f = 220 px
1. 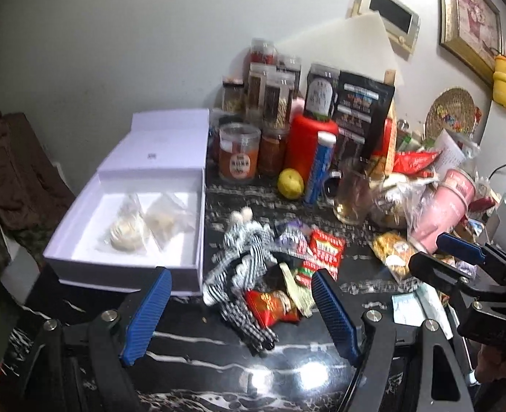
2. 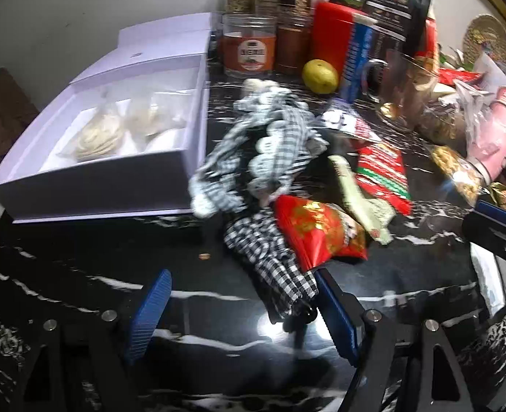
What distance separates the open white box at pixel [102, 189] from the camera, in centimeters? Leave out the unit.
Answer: 13.1
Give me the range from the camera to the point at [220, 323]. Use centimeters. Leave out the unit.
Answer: 11.7
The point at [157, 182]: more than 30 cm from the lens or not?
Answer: no
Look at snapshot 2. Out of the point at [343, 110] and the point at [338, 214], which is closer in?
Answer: point at [338, 214]
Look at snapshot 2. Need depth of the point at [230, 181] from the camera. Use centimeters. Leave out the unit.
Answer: 12.3
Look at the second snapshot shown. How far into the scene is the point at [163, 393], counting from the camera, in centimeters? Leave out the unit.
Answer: 8.5
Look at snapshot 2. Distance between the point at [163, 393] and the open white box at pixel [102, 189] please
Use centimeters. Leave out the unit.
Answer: 13.9
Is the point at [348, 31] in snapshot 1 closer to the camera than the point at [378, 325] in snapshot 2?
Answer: no
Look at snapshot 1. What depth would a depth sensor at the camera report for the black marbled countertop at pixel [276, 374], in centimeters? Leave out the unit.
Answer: 19.0
